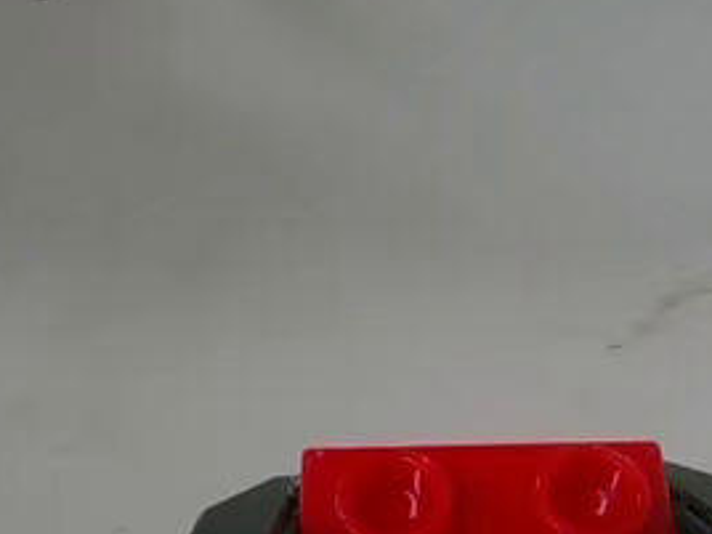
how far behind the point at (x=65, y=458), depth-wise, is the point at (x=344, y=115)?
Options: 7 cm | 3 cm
3 cm
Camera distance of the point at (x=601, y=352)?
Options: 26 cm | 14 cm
14 cm
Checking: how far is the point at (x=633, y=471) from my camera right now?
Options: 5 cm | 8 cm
8 cm
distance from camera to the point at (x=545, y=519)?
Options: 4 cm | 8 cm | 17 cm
8 cm
